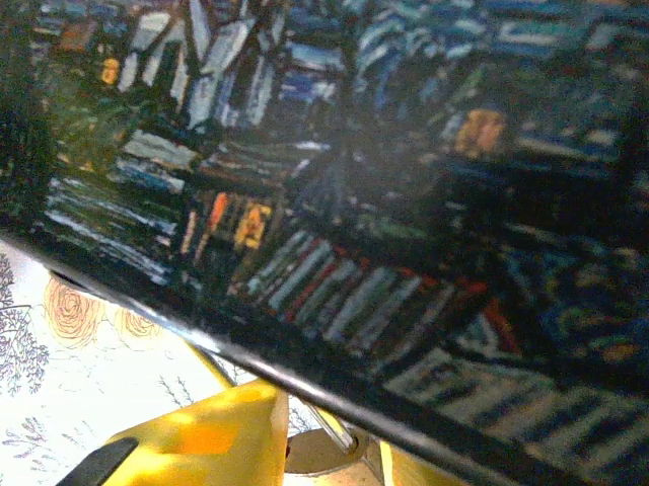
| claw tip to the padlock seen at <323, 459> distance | 1.6 inches |
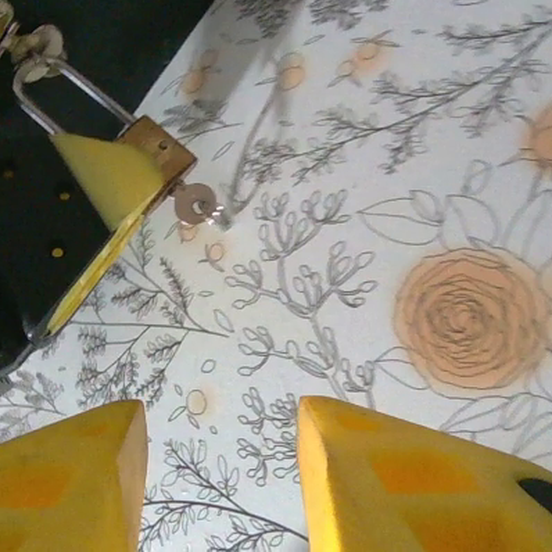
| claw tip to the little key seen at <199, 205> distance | 4.5 inches |
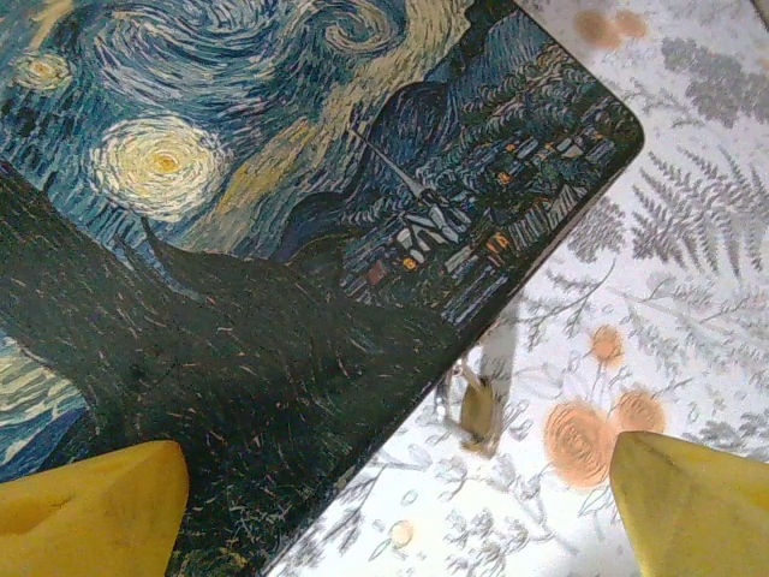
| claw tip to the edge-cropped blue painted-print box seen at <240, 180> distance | 3.3 inches |
